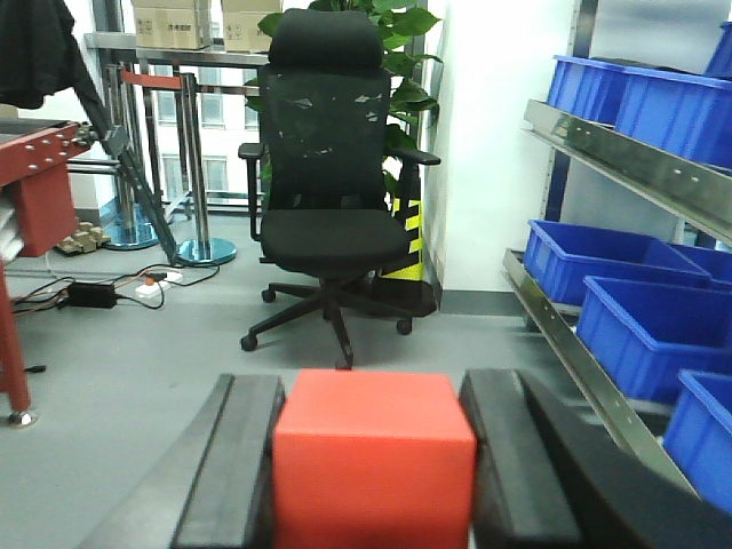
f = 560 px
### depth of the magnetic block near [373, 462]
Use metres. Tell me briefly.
Close to 0.09 m.

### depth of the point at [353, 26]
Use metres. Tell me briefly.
Close to 1.81 m.

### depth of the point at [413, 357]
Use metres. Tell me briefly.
Close to 2.02 m.

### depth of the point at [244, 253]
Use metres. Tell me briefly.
Close to 2.80 m.

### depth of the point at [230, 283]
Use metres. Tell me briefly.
Close to 2.49 m.

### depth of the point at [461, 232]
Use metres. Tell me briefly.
Close to 2.15 m.

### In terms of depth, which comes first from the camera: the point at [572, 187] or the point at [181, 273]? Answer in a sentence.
The point at [572, 187] is closer.

